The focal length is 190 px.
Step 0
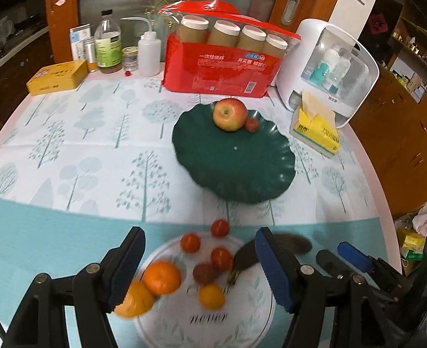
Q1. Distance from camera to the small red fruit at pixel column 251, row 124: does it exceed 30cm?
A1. yes

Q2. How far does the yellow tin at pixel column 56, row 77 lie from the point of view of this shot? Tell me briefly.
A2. About 34.0cm from the camera.

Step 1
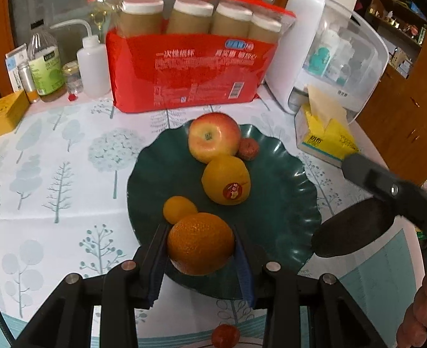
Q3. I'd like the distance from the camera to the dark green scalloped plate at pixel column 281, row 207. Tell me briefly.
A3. Roughly 24.4cm from the viewpoint.

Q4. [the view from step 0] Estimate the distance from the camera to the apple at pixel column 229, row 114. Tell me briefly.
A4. Approximately 35.7cm.

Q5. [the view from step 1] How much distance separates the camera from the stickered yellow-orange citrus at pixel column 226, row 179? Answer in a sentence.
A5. The stickered yellow-orange citrus at pixel column 226, row 179 sits about 19.3cm away.

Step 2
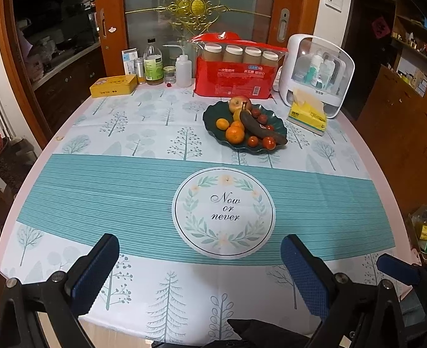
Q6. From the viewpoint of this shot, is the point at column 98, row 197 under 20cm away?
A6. no

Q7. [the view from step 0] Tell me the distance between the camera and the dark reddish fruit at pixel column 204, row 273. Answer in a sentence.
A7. It's roughly 21.7cm from the lens.

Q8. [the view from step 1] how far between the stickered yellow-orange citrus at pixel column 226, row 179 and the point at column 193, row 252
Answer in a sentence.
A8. My estimate is 10.9cm.

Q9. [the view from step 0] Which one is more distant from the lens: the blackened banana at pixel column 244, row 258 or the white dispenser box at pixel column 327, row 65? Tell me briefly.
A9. Looks like the white dispenser box.

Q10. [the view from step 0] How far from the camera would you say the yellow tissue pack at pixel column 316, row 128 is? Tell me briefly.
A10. Close to 41.1cm.

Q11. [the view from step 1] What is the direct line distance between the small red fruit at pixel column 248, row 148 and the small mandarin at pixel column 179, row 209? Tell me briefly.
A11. roughly 13.1cm

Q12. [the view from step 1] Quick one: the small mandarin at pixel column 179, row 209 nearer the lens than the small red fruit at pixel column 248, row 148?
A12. yes

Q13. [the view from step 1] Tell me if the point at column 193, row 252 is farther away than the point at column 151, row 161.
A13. no

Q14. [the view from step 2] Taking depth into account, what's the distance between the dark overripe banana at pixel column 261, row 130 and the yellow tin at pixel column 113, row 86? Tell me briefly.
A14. Approximately 56.8cm.

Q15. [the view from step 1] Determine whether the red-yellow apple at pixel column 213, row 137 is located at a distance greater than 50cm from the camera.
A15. no

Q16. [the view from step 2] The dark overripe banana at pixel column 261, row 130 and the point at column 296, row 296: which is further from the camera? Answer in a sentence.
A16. The more distant is the dark overripe banana at pixel column 261, row 130.

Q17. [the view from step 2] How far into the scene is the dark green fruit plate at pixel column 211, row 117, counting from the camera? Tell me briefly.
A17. Estimated at 54.1cm.

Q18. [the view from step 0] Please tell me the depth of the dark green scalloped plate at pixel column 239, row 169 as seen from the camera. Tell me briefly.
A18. 34.6cm or so.

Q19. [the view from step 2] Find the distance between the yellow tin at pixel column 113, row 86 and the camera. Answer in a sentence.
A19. The depth is 61.4cm.

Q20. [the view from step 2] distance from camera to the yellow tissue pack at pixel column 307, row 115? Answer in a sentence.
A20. It's 55.8cm away.

